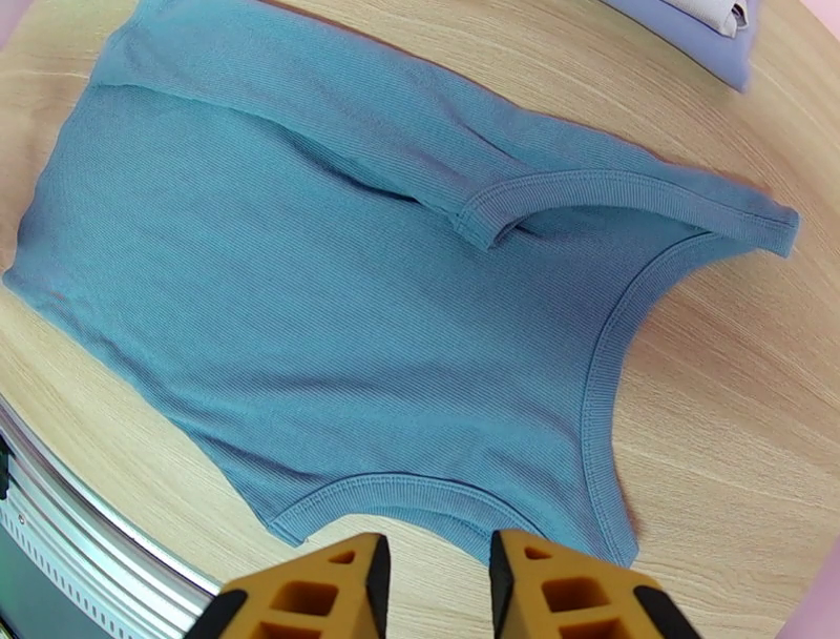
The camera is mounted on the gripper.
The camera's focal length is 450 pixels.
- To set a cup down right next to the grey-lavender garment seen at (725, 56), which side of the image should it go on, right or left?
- Right
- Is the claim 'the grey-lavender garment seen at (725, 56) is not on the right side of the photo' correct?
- No
